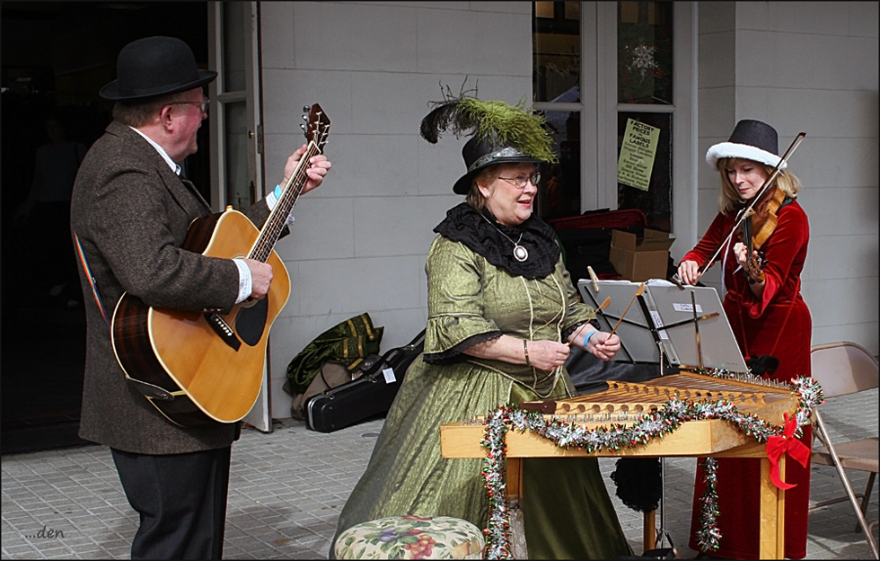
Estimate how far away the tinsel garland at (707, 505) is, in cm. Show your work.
Endpoints: (709, 457), (709, 552)
Actual size ~ 31.5 cm
Size in the image = 552 - 457 = 95 px
Focal length ~ 1050 px
Depth = focal length * actual size / size in the image = 1050 * 31.5 / 95 = 348.2 cm
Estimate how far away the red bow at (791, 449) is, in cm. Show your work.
Endpoints: (785, 412), (796, 486)
Actual size ~ 21.0 cm
Size in the image = sqrt((796 - 785)**2 + (486 - 412)**2) = 75 px
Depth = focal length * actual size / size in the image = 1050 * 21.0 / 75 = 294.0 cm
